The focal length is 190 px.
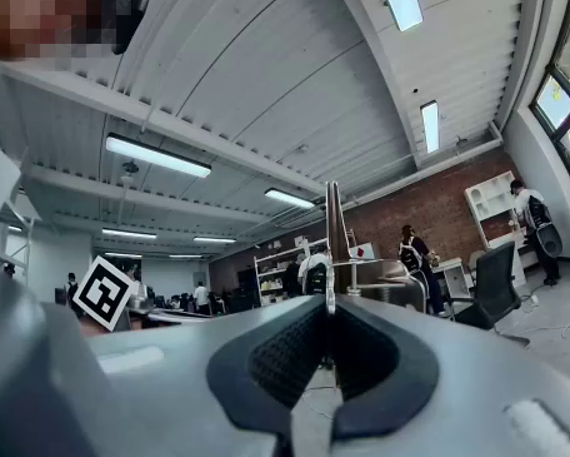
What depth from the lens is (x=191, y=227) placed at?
4.769m

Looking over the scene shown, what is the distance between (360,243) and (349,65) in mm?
3465

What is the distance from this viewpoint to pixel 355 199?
3.714 metres

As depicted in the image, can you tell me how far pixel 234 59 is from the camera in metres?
1.170

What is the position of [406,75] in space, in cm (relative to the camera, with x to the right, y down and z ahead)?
(117.1, -155.1, 126.3)

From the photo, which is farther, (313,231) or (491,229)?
(313,231)

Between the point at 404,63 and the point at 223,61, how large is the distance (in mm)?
1656

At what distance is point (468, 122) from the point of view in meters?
1.824

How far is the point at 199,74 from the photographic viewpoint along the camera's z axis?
1.258m

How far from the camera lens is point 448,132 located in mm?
2116

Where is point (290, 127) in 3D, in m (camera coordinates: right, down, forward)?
(0.027, -1.163, 2.003)

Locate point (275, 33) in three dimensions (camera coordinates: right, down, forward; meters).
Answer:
(-0.159, -1.398, 0.975)

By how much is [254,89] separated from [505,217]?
4.295 metres

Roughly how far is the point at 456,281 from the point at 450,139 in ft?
8.570

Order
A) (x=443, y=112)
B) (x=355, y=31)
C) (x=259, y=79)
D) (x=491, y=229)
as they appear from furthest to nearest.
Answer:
(x=491, y=229), (x=443, y=112), (x=259, y=79), (x=355, y=31)

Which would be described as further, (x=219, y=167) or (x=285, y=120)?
(x=219, y=167)

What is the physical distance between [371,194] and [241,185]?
8.185ft

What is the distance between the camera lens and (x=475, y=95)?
4.294 feet

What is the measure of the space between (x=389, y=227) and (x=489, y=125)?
9.554ft

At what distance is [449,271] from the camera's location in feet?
8.199

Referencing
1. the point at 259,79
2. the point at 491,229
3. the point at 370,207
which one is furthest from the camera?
the point at 370,207

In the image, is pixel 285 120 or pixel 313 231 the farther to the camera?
pixel 313 231

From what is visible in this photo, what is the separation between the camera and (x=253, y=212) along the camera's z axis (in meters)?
4.444
